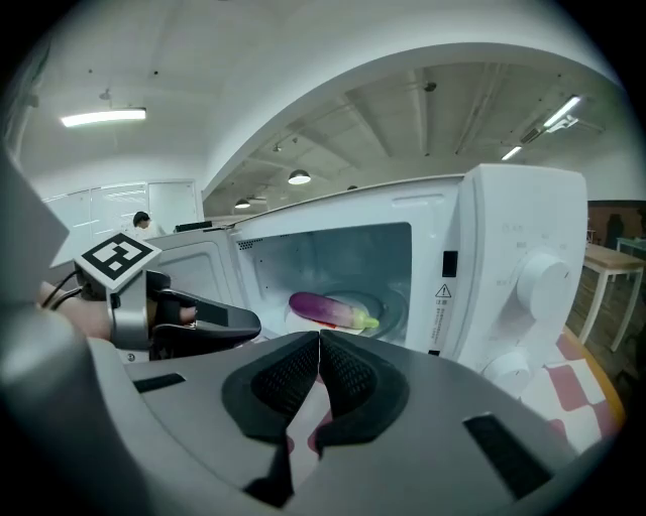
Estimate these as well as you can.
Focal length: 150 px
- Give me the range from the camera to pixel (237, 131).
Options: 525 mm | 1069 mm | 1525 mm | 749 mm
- 1525 mm
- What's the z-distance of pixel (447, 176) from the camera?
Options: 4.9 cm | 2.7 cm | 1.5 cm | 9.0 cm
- 9.0 cm
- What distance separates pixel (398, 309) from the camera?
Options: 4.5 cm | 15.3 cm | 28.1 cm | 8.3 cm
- 28.1 cm
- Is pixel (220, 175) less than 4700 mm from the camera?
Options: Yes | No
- Yes
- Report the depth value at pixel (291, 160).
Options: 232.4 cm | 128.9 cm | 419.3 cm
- 419.3 cm
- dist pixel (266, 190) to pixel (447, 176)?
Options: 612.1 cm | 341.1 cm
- 612.1 cm
